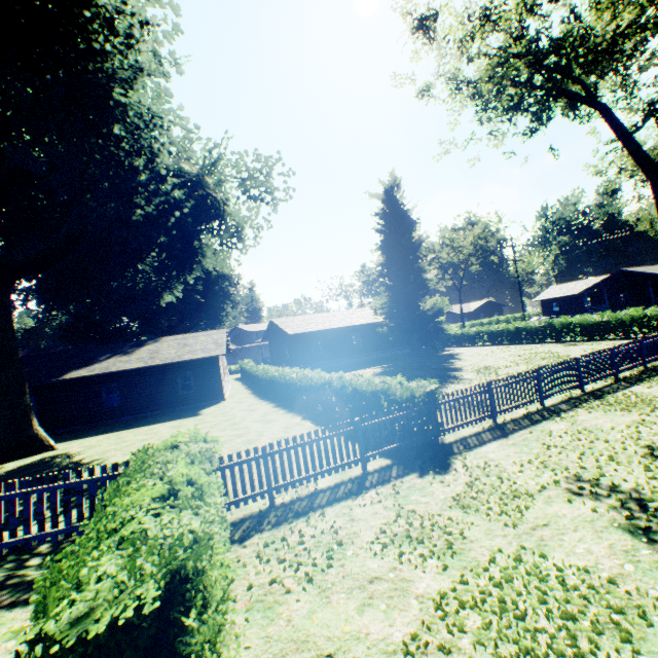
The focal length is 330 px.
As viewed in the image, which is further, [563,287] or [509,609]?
[563,287]

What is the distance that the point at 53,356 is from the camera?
26.1 meters

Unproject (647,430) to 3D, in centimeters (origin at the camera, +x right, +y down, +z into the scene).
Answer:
(824, 262, 852)

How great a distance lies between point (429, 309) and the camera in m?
35.1

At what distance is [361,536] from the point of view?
5.95 meters

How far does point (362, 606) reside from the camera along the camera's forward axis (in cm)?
443

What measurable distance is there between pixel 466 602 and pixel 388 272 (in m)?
32.8

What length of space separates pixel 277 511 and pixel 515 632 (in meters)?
4.87

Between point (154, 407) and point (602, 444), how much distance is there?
25.4 metres

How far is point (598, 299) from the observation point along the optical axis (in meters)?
52.5

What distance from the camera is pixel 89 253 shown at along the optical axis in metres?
18.2

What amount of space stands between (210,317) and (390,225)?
98.3 feet

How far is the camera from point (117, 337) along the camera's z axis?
40.4m

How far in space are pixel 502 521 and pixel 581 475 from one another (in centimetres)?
250

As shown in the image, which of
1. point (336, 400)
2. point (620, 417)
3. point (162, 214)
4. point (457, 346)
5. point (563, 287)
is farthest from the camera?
point (563, 287)

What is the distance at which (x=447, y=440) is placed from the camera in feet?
32.7

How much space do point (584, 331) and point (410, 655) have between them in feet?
105

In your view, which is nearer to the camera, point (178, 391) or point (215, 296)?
point (178, 391)

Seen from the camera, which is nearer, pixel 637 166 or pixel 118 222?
pixel 637 166

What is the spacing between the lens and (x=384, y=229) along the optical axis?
37.6 m

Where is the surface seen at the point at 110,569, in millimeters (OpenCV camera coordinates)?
(-1617, 1777, 2436)

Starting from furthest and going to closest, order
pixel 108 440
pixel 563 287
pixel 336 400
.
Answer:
pixel 563 287 > pixel 108 440 > pixel 336 400

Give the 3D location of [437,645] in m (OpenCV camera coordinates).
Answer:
(1.21, 3.54, 3.68)
